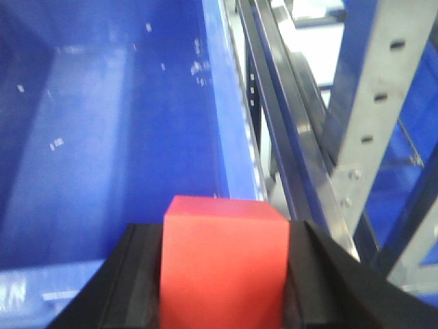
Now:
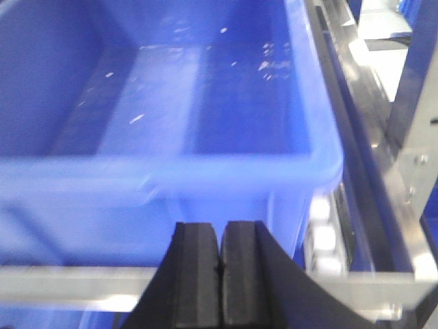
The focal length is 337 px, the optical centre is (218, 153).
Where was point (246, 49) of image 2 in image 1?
[175, 48]
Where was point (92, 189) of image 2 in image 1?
out of view
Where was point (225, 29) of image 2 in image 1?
[149, 24]
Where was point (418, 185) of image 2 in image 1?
[353, 196]
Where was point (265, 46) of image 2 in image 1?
[195, 42]
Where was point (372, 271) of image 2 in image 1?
hidden
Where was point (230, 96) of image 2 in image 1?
[161, 108]
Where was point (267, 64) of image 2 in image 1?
[198, 65]
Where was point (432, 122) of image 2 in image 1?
[363, 140]
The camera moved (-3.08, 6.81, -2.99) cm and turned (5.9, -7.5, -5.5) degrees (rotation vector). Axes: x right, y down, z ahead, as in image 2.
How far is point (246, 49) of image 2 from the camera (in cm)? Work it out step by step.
Same point in image 1: (175, 48)
Lens distortion: small
Without the rotation = (175, 48) rotated by (-5.9, 7.5, 5.5) degrees = (228, 84)
Shift in y = 84 - 49 = 35 px
Pixels from centre = 84 - 153 = -69 px
Depth = (focal length · move down - pixels from centre · move ahead) / shift = (337 · 6.81 - (-69) · (-2.99)) / 35 = (2294.97 - 206.31) / 35 = 2088.66 / 35 = 59.7 cm
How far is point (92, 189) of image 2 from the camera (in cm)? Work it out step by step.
Same point in image 1: out of view, so can't triangulate
Depth by eye ≈ 19.8 cm
